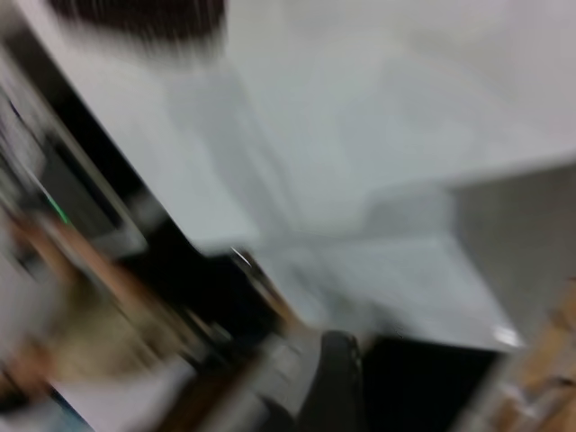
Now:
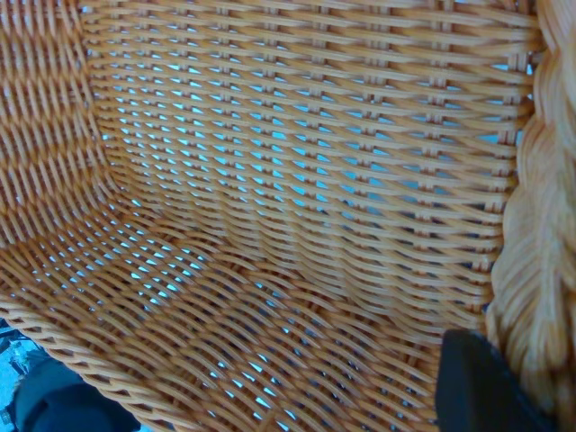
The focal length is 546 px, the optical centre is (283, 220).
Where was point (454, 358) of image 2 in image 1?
on the gripper
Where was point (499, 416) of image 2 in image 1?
on the gripper
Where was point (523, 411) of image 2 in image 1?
on the gripper
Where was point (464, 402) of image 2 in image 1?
on the gripper
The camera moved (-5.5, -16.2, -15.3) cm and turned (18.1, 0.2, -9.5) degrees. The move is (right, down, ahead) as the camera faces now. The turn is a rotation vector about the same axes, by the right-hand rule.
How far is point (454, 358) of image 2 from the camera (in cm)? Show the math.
Same point in image 1: it moves with the camera, so can't triangulate
Estimated depth ≈ 11.2 cm
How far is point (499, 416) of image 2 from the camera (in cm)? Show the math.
Same point in image 1: it moves with the camera, so can't triangulate
Estimated depth ≈ 9.0 cm
